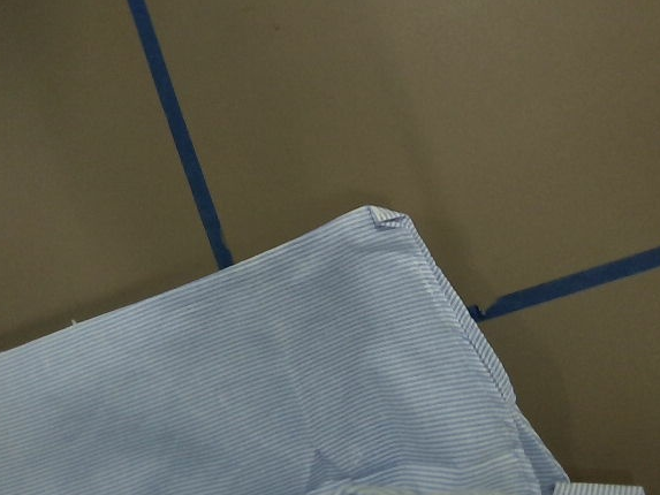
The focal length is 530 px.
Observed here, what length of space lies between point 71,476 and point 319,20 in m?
0.30

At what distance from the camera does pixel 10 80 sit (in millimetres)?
327

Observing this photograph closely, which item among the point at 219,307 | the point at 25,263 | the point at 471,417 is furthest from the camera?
the point at 25,263

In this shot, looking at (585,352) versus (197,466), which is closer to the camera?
(585,352)

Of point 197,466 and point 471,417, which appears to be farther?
point 197,466

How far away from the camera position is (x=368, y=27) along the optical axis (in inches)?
11.55

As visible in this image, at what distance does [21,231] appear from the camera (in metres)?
0.33

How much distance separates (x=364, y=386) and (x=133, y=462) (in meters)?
0.14

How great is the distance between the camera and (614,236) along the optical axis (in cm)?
27.2

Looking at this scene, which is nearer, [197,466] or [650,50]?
[650,50]

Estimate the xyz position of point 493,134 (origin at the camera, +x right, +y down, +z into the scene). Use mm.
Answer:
(87, -61, 283)

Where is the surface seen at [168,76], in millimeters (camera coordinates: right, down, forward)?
(-94, -100, 312)

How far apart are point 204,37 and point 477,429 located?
0.26 metres

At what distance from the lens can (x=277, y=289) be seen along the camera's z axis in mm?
294

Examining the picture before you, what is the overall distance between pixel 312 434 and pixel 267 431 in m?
0.03

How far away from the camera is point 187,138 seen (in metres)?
0.31

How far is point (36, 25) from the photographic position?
32.4cm

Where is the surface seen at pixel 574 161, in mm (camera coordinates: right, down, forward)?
(128, -45, 276)

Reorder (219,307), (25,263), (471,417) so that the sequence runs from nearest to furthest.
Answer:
1. (471,417)
2. (219,307)
3. (25,263)

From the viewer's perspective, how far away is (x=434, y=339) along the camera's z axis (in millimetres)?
267

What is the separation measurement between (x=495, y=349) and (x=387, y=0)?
0.652 ft

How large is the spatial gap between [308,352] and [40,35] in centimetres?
24.9

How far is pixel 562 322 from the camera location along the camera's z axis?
0.28 m
